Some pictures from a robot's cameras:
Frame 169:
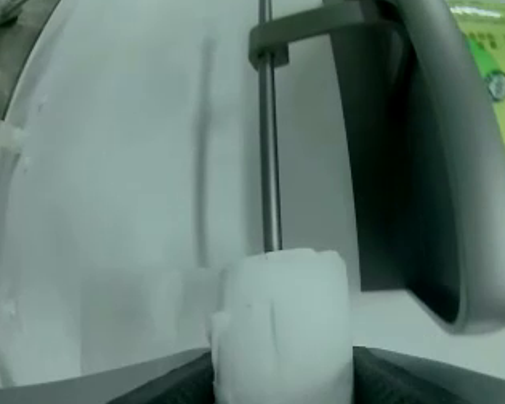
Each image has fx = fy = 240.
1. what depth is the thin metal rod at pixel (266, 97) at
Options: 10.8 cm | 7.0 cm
10.8 cm
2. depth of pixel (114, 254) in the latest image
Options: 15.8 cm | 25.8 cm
25.8 cm
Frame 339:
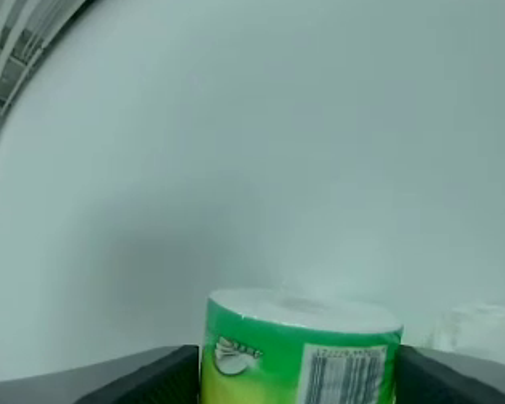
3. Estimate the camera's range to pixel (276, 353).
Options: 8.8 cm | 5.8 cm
5.8 cm
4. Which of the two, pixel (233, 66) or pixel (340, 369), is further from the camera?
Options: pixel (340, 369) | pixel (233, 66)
pixel (233, 66)
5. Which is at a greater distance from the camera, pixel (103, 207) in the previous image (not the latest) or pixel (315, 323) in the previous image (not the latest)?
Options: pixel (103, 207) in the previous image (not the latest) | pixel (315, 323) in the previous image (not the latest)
pixel (103, 207) in the previous image (not the latest)
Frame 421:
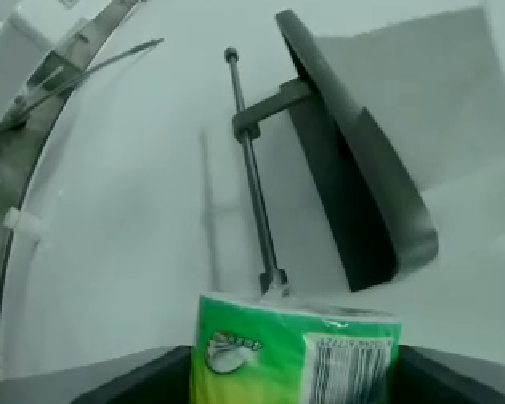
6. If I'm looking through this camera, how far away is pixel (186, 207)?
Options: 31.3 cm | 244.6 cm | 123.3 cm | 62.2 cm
31.3 cm
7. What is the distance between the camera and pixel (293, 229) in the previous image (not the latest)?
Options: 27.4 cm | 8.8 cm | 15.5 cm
15.5 cm
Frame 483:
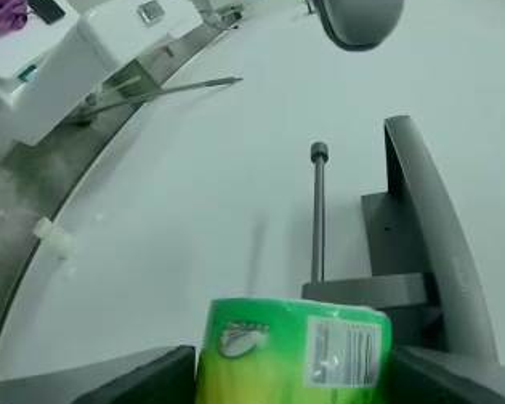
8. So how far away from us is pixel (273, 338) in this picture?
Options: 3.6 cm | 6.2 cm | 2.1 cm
6.2 cm
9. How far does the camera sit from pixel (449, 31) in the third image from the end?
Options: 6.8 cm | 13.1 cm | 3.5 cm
13.1 cm
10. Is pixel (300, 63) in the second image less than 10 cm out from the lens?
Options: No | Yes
No
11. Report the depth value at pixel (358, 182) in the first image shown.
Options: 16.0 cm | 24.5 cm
16.0 cm
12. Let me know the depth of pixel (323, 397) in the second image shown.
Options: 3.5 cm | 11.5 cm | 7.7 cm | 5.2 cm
5.2 cm
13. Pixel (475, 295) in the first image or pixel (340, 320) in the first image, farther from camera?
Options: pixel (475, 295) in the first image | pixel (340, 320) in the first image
pixel (340, 320) in the first image
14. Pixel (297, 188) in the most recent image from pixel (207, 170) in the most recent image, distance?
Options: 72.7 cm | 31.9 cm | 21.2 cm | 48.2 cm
21.2 cm
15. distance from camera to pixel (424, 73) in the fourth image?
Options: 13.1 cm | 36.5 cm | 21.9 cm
36.5 cm
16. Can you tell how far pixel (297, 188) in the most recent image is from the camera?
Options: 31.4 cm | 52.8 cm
31.4 cm
